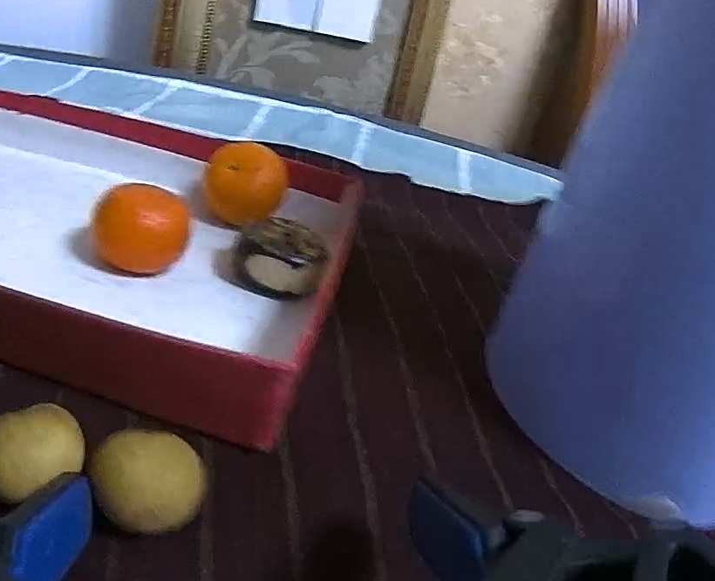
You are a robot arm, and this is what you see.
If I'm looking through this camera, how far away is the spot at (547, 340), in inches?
9.5 inches.
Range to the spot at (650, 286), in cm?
That's 20.5 centimetres.
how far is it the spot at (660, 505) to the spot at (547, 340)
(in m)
Estimated: 0.077 metres.
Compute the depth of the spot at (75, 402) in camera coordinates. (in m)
0.189 metres, roughly.
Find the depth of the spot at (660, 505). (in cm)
Looks like 21.5 centimetres.
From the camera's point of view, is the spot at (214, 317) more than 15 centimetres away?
yep
